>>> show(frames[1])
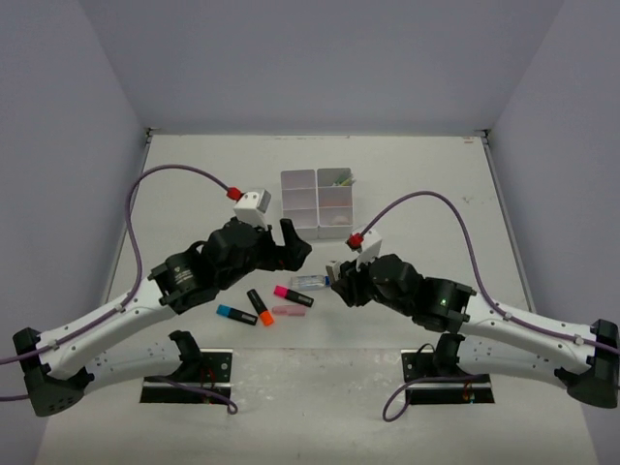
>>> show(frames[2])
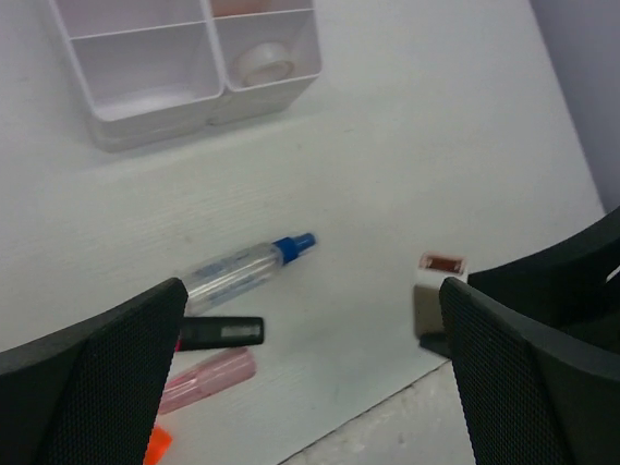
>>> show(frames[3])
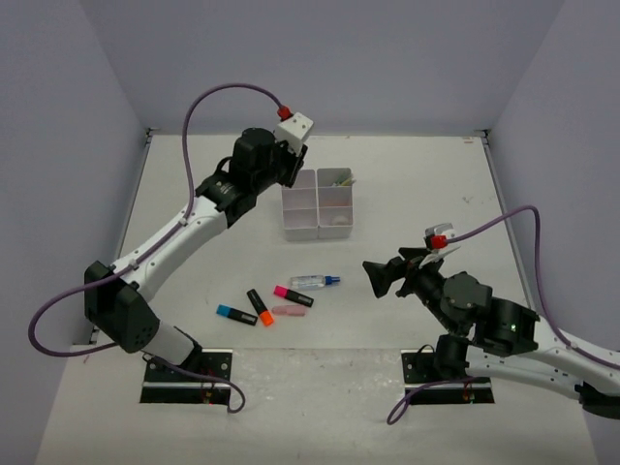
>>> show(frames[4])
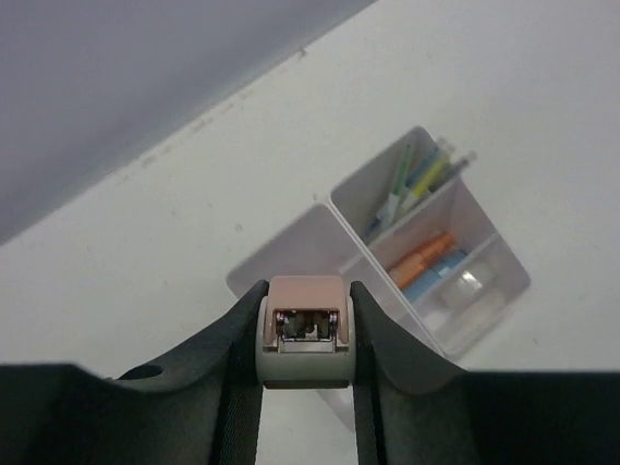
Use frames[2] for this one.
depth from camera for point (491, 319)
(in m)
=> That's 0.104 metres.
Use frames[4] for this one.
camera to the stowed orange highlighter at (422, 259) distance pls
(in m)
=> The depth is 0.397 metres.
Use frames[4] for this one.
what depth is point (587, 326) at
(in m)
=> That's 0.372 metres.
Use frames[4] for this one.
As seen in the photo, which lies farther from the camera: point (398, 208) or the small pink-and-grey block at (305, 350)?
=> Point (398, 208) is farther.
